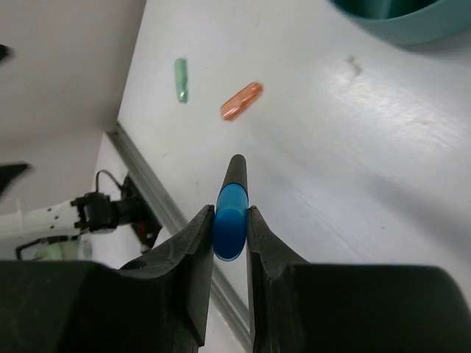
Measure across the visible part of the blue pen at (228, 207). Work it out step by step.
True size ≈ 1.4 cm
Endpoints: (216, 207), (247, 209)
Size in the image = √((247 - 216)² + (209 - 207)²) = 31 px
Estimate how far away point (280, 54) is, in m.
0.40
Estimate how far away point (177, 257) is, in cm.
8.1
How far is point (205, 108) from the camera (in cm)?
52.5
